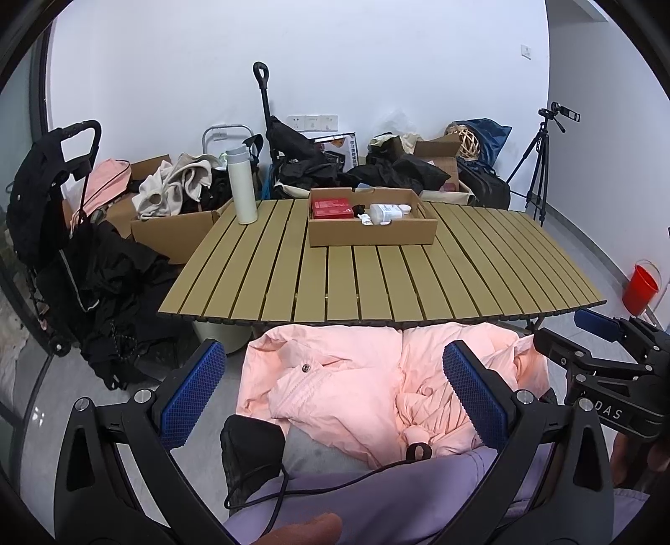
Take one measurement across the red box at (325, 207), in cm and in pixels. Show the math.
Actual size ~ 11.1 cm
Edges: (310, 207), (351, 207)
Size in the image = 351 - 310 = 41 px
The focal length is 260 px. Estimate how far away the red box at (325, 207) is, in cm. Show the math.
Distance from the camera = focal length * actual size / size in the image = 260 * 11.1 / 41 = 70.4 cm
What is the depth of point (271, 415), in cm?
28.9
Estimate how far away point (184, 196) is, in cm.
78.7
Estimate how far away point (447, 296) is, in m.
0.471
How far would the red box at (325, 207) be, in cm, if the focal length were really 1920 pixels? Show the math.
Distance from the camera = focal length * actual size / size in the image = 1920 * 11.1 / 41 = 519.8 cm
